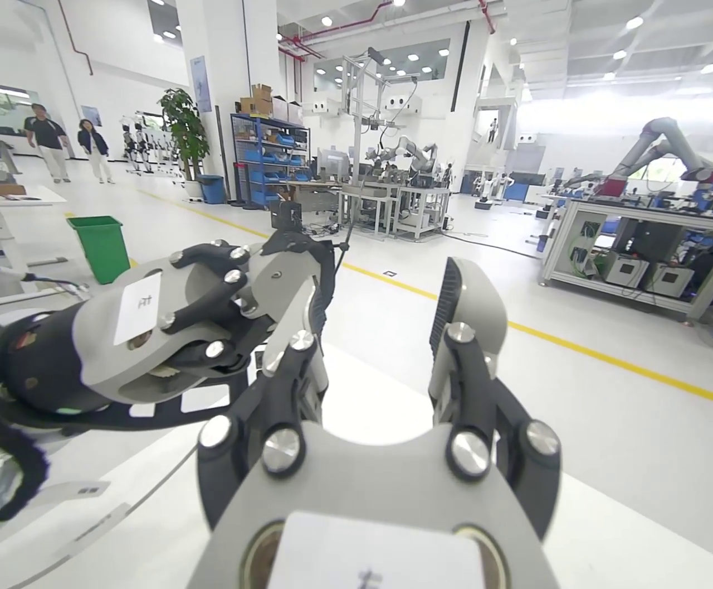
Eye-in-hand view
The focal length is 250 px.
Prompt: Is the spot at (269, 223) at less than 2 meters from the camera? True or false?
Response: False.

Prompt: Given 1 meter, is the green bin at (101, 245) nearer the camera than that? True or false?
Response: False.

Prompt: For this photo, is the spot at (559, 353) or the spot at (187, 173) closer to the camera?
Response: The spot at (559, 353).

Prompt: Camera-to-spot at (529, 249) range?
Response: ~4.15 meters.

Prompt: Where along the depth axis is the spot at (165, 23), counting from the camera?
Response: ~5.05 meters.

